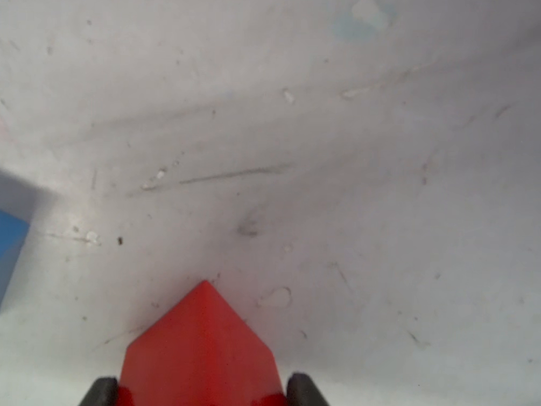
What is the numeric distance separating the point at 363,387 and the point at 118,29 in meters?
0.123

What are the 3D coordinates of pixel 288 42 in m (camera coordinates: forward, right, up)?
(0.087, 0.003, 0.035)

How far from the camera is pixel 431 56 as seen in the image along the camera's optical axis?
0.315ft

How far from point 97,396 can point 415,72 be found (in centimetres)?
10.3

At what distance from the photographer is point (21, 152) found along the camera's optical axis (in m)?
0.079

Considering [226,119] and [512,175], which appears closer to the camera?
[226,119]

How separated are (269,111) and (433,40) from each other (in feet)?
0.136

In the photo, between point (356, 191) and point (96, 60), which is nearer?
point (96, 60)

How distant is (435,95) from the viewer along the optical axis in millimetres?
100

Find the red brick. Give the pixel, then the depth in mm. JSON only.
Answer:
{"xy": [201, 339], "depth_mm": 83}

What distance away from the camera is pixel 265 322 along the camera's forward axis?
0.365 feet

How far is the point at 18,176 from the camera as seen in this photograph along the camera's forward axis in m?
0.081

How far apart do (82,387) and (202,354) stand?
0.055m

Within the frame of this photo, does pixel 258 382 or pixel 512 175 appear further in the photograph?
pixel 512 175

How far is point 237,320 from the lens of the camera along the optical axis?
0.335 feet

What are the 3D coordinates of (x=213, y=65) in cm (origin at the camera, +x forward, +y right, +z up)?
(8.4, -1.4, 3.0)

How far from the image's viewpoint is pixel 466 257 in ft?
0.388

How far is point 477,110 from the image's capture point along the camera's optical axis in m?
0.104
